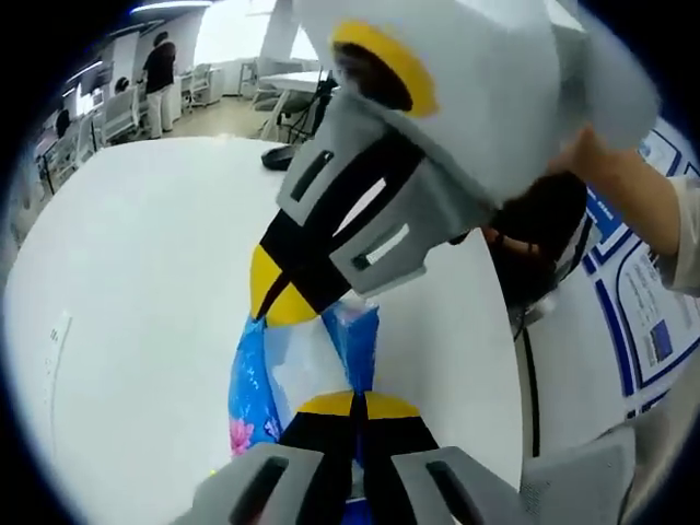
How far does pixel (289, 202) sit from pixel (545, 380)? Give it in centimetres.
165.7

If you measured straight from pixel (464, 244) to pixel (525, 415) with a ruler, what would you get? Give it in centimetres.
138.7

How far into the scene is pixel (289, 202), counting from the camera? Give it in centimetres.
9.6

Can you tell if pixel (464, 244) is more than 49 cm away from the camera? (yes/no)
no

